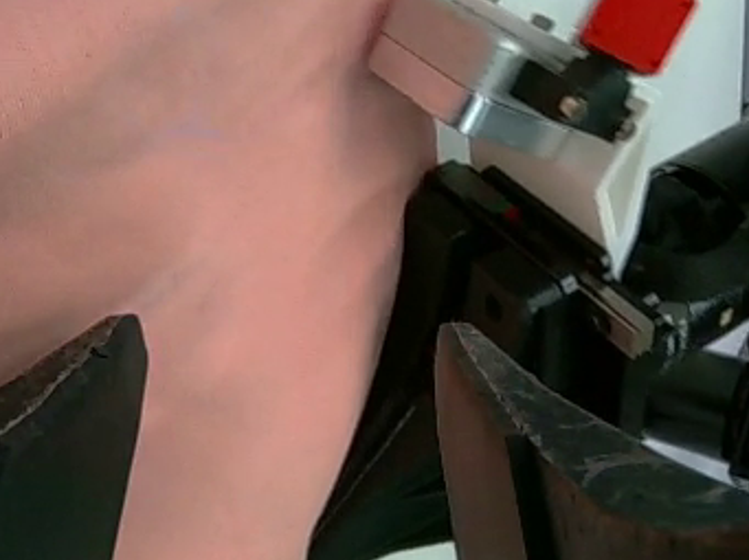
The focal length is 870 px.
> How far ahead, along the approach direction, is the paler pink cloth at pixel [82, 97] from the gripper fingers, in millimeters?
27 mm
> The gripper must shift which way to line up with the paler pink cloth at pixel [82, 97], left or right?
left
